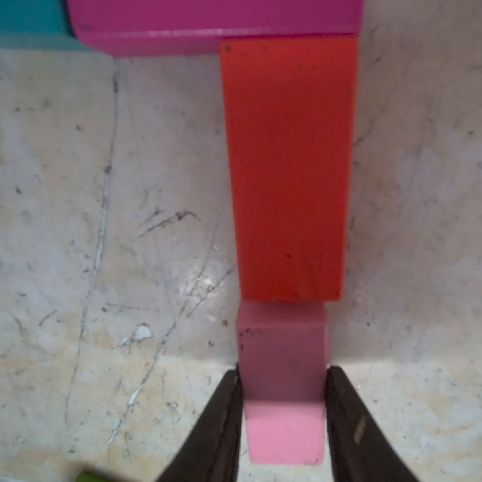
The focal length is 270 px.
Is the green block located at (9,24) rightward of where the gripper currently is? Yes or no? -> No
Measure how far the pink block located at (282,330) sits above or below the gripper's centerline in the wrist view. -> Up: 0.03 m
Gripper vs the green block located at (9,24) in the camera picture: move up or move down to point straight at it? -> Up
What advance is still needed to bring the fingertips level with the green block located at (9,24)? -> Around 0.01 m
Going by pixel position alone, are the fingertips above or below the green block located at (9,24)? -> Below
